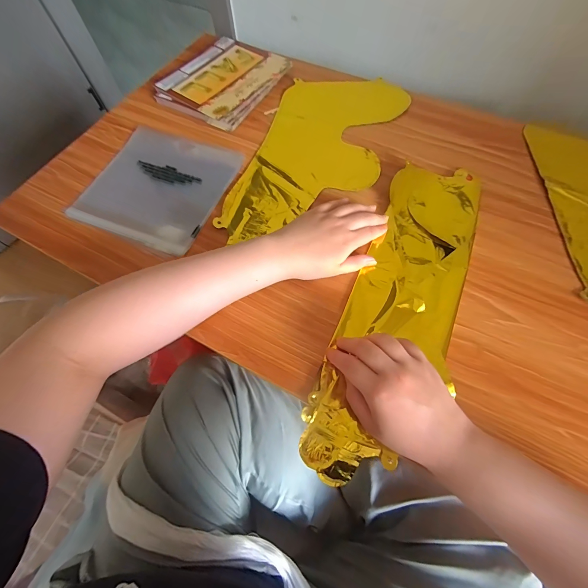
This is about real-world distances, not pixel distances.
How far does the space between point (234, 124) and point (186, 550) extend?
63.1 centimetres

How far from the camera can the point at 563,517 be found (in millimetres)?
221

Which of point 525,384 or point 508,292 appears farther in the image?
point 508,292

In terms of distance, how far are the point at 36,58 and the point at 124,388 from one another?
4.358ft

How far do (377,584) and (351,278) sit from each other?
0.413 meters

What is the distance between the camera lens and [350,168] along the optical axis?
45.9 cm

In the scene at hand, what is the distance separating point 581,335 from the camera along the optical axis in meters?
0.335

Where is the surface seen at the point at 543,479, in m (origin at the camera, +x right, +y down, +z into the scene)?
(0.202, 0.150, 0.238)

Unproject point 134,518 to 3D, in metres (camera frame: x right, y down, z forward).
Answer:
(-0.220, 0.310, 0.405)

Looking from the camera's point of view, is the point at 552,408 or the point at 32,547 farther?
the point at 32,547

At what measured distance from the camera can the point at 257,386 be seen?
1.628ft

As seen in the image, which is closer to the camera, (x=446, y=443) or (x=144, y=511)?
(x=446, y=443)

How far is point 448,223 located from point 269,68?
0.420m

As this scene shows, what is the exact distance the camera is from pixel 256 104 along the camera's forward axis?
51.6 centimetres

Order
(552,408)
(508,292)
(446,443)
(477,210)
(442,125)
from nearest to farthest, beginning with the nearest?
(446,443) → (552,408) → (508,292) → (477,210) → (442,125)

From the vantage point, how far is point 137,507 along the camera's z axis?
0.412 meters

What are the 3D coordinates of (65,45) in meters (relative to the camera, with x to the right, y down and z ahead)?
(-0.914, -0.995, 1.175)

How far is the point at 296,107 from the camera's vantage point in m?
0.515

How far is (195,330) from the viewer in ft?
1.137

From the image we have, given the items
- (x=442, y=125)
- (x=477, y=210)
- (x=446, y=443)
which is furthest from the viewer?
(x=442, y=125)

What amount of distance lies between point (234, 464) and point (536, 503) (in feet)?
1.186

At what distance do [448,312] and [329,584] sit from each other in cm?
41.6

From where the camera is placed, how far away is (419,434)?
25.6cm
